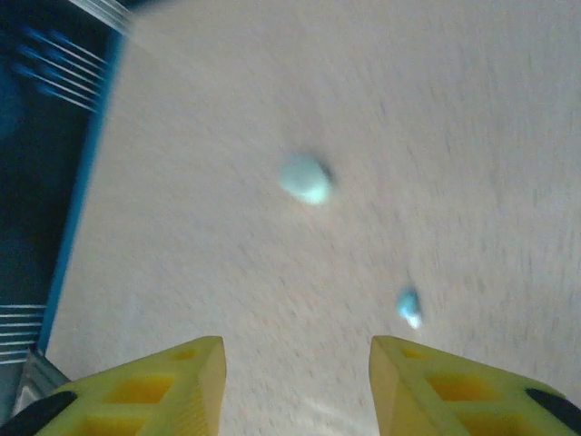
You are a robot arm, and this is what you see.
The actual distance between the spot at pixel <450, 373> and the spot at pixel <224, 150> is close to 0.44 meters.
The spot at pixel <34, 329> and the spot at pixel <506, 335> sit about 0.85 meters from each other.
Measured in 3D, the distance from the spot at pixel <407, 54> to the spot at pixel <549, 232> is 0.21 meters.
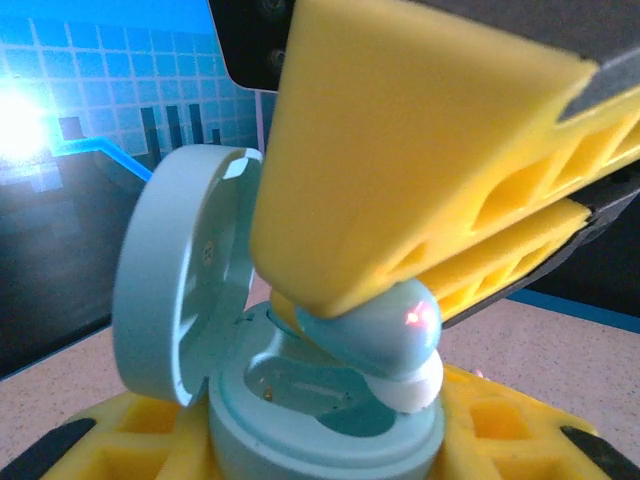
The actual distance between the spot at pixel <386, 142> and the spot at pixel <272, 436> is close to 0.04 meters.
The spot at pixel <134, 175> and the spot at pixel <161, 146> sit about 0.06 meters from each other.
Measured in 3D, the distance from the spot at pixel <17, 279> to the spot at pixel <608, 349> is 0.76 meters.
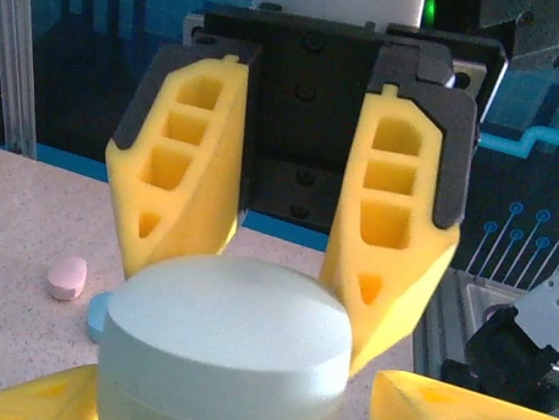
The actual distance between the spot at pixel <178, 265> and the spot at pixel <512, 354> is close to 0.40 meters.
The spot at pixel <57, 210> and the spot at pixel <139, 92> sit about 0.61 meters from each other.
Measured in 3D, the distance from the spot at pixel <110, 121> to the spot at pixel <281, 208> is 0.69 meters.
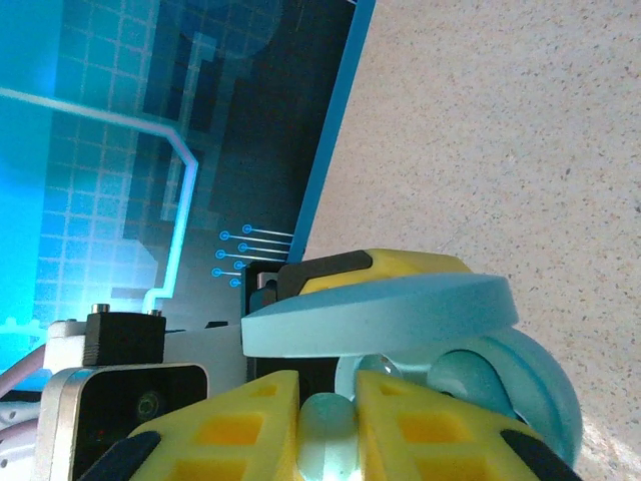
The actual distance between the spot at pixel <331, 351> and the spot at pixel <404, 464> is close to 0.02 meters.
The spot at pixel <565, 160> and the spot at pixel <252, 125> sit about 0.49 meters from each other.
Measured in 3D, the distance from the spot at pixel <420, 152> to the spot at pixel <78, 465> is 0.47 meters.
